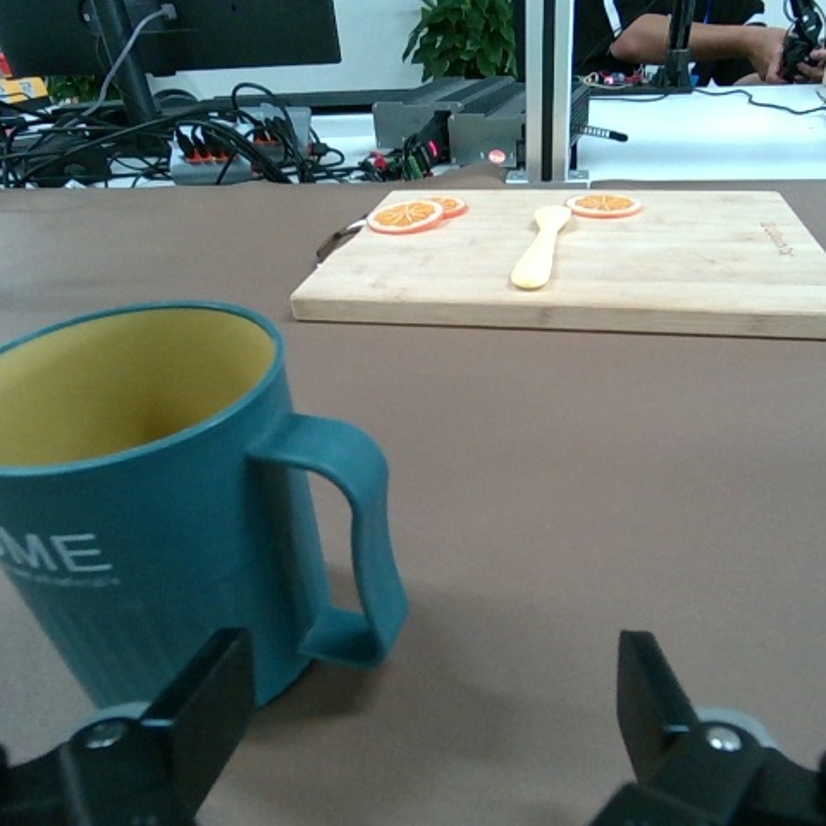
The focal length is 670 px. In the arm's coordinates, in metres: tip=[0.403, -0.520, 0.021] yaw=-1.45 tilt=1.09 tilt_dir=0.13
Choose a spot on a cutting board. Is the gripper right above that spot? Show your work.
Cutting board: pixel (678, 274)
Where the gripper would land: (443, 743)
Error right in the image: about 0.136 m
Error up in the image: about 0.286 m
Image right, in the arm's axes = (cos(yaw), sin(yaw)) = (cos(-1.45), sin(-1.45)) = (0.121, -0.993)
Image up, in the arm's axes = (-sin(yaw), cos(yaw)) = (0.993, 0.121)
Move = error right * image right + error up * image up = 0.136 * (0.121, -0.993) + 0.286 * (0.993, 0.121) = (0.300, -0.100) m
New position = tip + move = (0.403, -0.520) + (0.300, -0.100) = (0.703, -0.620) m
Length of the move = sqrt(0.300^2 + (-0.100)^2) = 0.316 m
Lined up (within 0.02 m)? 0.316 >= 0.02, so no
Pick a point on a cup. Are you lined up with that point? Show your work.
Cup: pixel (129, 493)
Where the gripper would land: (443, 743)
Error right in the image: about -0.058 m
Error up in the image: about 0.002 m
Image right, in the arm's axes = (cos(yaw), sin(yaw)) = (cos(-1.45), sin(-1.45)) = (0.121, -0.993)
Image up, in the arm's axes = (-sin(yaw), cos(yaw)) = (0.993, 0.121)
Move = error right * image right + error up * image up = -0.058 * (0.121, -0.993) + 0.002 * (0.993, 0.121) = (-0.005, 0.058) m
New position = tip + move = (0.403, -0.520) + (-0.005, 0.058) = (0.398, -0.462) m
Length of the move = sqrt((-0.005)^2 + 0.058^2) = 0.058 m
Lined up (within 0.02 m)? 0.058 >= 0.02, so no
